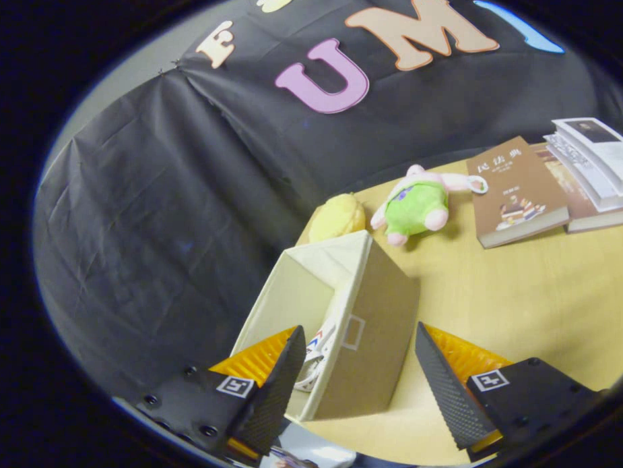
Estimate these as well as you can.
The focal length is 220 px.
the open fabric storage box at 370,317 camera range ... 8.9 in.
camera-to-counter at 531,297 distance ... 7.0 in.
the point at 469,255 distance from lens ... 12.2 in.
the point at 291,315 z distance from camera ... 15.1 in.
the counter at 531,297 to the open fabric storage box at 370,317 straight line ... 9.5 in.
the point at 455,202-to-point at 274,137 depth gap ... 19.7 in.
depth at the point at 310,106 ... 28.5 in.
